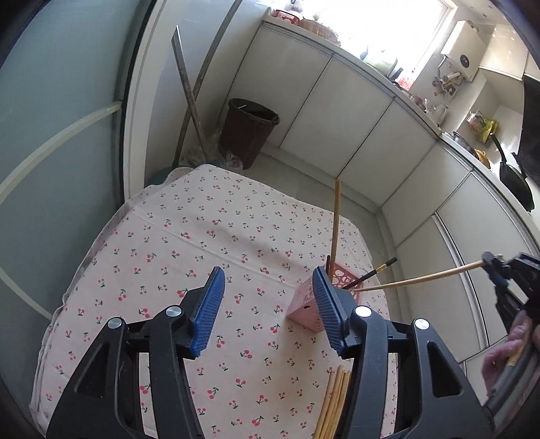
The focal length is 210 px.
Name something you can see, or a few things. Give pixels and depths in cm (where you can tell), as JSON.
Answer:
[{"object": "wooden chopstick", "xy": [335, 223]}, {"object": "black chopstick", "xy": [378, 270], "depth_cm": 29.4}, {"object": "dark bin", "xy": [248, 130], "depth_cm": 84.8}, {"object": "cherry-print tablecloth", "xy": [189, 236], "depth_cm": 34.4}, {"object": "pink perforated holder", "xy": [305, 312], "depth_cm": 29.2}]

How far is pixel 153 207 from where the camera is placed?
348 millimetres

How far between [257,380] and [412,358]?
260 mm

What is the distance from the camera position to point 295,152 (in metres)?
1.184

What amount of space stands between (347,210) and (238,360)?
3.824ft

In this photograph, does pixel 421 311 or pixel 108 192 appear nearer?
pixel 108 192

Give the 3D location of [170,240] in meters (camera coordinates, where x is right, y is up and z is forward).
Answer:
(-0.167, -0.033, 0.322)

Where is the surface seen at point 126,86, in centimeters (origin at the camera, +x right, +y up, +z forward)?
(-19.5, 18.3, 18.9)

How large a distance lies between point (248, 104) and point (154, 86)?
80.2 centimetres

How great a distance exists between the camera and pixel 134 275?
254 millimetres

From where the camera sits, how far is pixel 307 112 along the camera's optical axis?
100.6 centimetres

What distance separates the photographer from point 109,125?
212 millimetres

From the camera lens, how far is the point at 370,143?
1.046m

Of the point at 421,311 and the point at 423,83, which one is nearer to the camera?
the point at 421,311

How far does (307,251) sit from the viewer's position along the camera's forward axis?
1.434ft

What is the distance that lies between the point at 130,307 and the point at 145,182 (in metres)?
0.521

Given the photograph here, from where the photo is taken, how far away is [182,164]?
31.75 inches

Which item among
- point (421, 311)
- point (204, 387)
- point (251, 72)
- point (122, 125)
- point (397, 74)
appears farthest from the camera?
point (397, 74)
